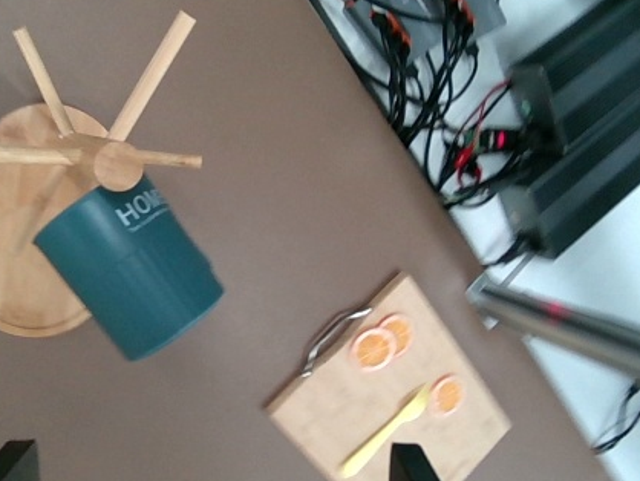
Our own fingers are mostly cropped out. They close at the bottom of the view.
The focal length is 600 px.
- the cup near (132,278) relative offset (hand frame): left by 5.8 centimeters, then up by 3.3 centimeters, then forward by 17.9 centimeters
